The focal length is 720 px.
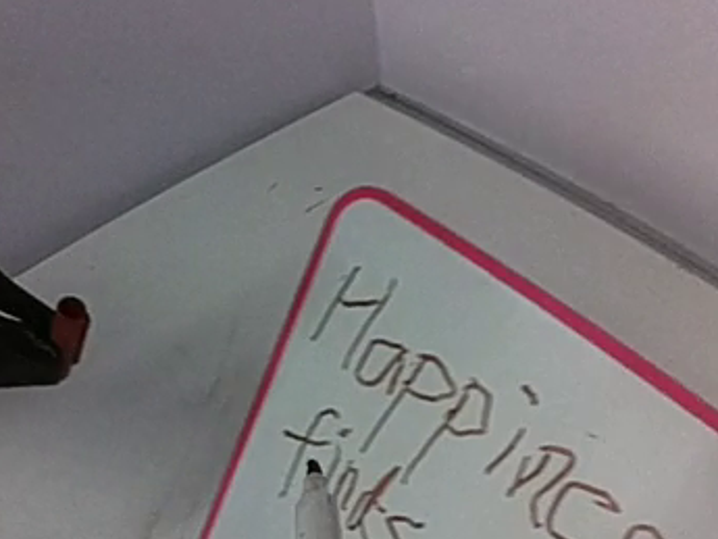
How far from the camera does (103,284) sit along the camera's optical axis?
676 millimetres

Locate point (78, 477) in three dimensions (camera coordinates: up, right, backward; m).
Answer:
(-0.160, -0.218, -0.511)

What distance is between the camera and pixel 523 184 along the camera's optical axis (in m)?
0.745

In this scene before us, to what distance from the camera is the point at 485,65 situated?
2.482 ft

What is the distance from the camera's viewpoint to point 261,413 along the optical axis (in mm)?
355

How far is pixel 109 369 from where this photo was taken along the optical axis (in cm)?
59.2

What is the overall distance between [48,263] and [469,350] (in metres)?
0.567

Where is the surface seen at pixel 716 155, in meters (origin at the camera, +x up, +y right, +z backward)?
(0.104, 0.316, -0.576)

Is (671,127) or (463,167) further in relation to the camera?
(463,167)

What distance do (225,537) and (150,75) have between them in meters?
0.547

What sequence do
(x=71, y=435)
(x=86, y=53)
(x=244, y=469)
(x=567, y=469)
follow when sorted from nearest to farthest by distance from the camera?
(x=567, y=469) → (x=244, y=469) → (x=71, y=435) → (x=86, y=53)

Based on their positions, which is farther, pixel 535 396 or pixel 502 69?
pixel 502 69

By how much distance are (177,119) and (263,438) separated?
54.5cm

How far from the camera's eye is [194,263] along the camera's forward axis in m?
0.689

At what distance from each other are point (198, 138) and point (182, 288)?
0.249m

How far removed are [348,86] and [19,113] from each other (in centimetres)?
45.2

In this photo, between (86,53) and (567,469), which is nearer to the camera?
(567,469)

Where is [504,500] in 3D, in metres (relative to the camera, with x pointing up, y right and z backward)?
(-0.093, 0.060, -0.277)

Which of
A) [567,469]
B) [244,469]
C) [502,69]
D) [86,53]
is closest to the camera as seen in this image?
[567,469]

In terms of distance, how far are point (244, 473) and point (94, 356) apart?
0.301 meters

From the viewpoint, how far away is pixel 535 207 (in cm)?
71.4

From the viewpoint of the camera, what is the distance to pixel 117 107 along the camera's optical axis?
741 millimetres

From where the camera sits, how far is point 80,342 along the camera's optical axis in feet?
0.857
